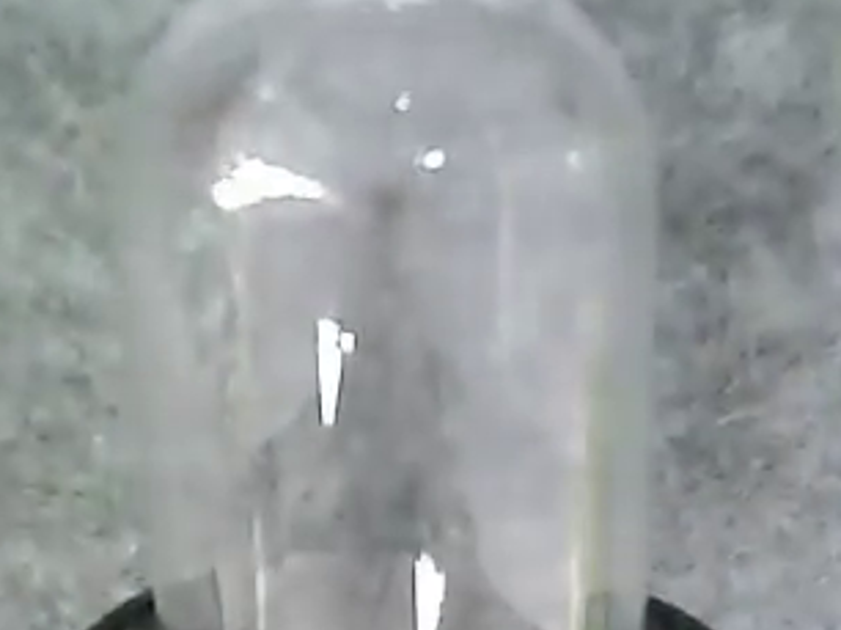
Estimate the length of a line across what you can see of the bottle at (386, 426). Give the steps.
True size ~ 5.3 cm
Edges: (138, 426), (647, 426)
Size in pixels = 647 - 138 = 509 px
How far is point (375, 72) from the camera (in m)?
0.114
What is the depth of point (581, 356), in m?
0.125
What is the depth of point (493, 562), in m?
0.125
